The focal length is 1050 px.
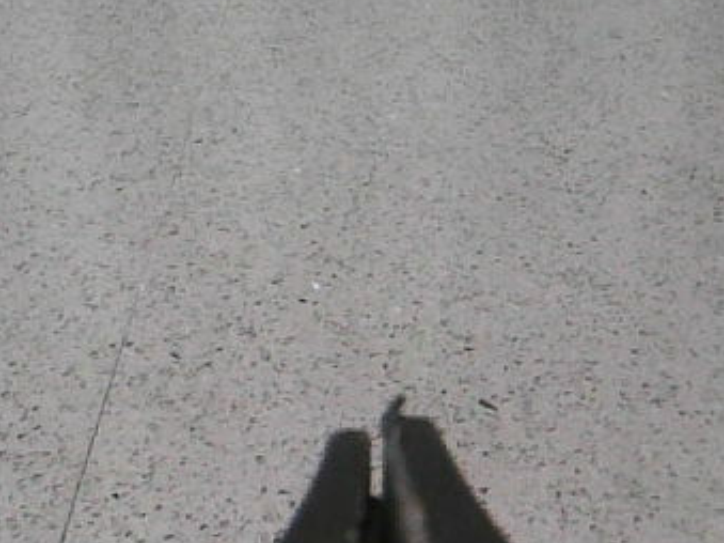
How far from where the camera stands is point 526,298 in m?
0.379

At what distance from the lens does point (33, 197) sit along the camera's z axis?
42.3 centimetres

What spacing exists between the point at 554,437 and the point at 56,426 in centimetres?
15.6

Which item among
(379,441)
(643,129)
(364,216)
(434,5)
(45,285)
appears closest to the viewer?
(379,441)

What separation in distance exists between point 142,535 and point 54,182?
7.12 inches

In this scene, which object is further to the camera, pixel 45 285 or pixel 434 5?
pixel 434 5

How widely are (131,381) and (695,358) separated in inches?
7.40

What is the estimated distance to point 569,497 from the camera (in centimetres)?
31.4

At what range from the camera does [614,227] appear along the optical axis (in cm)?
40.9

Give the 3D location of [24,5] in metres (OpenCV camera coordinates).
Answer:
(-0.178, -0.140, 0.551)

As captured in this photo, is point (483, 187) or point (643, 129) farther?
point (643, 129)

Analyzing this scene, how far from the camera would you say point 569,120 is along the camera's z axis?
0.468 metres

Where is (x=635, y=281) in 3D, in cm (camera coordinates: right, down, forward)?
(10.0, 0.3, 38.6)

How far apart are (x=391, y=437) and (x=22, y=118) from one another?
0.399 metres

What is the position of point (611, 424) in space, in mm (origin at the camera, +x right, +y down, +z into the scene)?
(79, 48, 335)

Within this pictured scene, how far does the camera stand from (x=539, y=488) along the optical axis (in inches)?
12.46

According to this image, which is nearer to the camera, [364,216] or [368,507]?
[368,507]

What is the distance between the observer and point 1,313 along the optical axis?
0.372m

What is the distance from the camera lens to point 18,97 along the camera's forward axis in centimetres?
48.1

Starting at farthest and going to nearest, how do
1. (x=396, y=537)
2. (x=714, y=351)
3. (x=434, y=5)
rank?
1. (x=434, y=5)
2. (x=714, y=351)
3. (x=396, y=537)

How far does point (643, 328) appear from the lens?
1.205ft

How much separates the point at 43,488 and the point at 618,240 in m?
0.224

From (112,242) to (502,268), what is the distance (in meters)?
0.149
